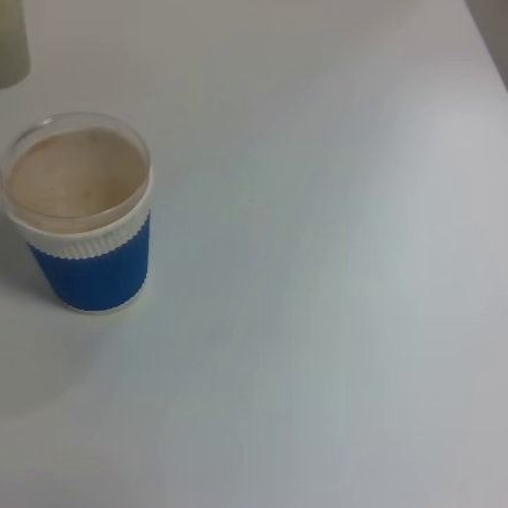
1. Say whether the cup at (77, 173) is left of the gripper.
yes
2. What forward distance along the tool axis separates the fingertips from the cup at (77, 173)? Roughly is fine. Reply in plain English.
Still 0.26m.
